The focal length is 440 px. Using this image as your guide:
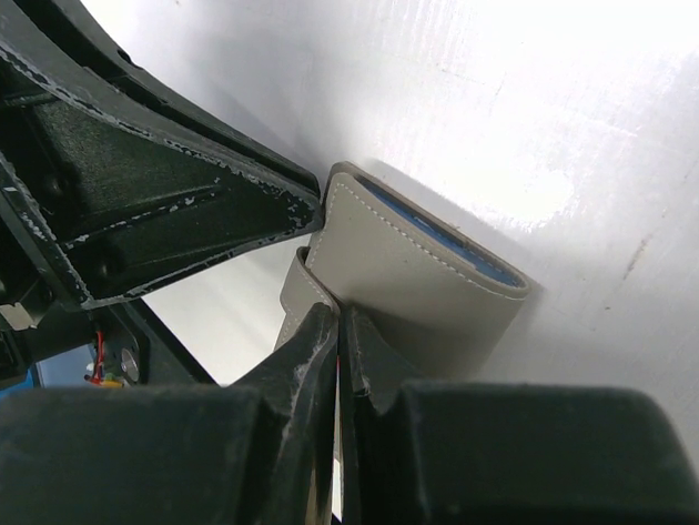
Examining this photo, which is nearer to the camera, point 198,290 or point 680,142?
point 680,142

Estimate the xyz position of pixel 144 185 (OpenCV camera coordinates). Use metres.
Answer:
(-0.061, -0.023, 0.127)

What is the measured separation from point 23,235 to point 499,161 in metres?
0.134

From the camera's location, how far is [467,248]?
0.128 meters

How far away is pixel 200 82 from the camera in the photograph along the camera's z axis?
0.649 feet

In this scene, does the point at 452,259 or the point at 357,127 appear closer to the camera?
the point at 452,259

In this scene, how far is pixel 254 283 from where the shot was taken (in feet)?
0.703

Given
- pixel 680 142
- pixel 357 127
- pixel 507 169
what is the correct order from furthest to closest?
pixel 357 127 → pixel 507 169 → pixel 680 142

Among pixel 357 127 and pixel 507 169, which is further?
pixel 357 127

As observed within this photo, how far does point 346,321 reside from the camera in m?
0.123

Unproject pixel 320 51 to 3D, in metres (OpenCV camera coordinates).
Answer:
(-0.010, -0.074, 0.148)

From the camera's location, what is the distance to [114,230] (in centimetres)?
13.1

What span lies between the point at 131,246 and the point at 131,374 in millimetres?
277

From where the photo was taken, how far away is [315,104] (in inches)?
6.15

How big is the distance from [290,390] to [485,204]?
3.21 inches

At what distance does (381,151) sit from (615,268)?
78 millimetres

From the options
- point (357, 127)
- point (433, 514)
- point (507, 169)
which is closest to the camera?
point (433, 514)

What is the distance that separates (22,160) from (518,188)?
0.436 feet

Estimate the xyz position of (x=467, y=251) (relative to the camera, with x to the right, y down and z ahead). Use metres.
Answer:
(0.036, -0.003, 0.126)

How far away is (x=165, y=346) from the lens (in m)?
0.316

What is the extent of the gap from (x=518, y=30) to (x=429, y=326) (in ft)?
0.270

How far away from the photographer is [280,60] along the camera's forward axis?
0.531 ft

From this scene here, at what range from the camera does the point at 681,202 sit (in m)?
0.094
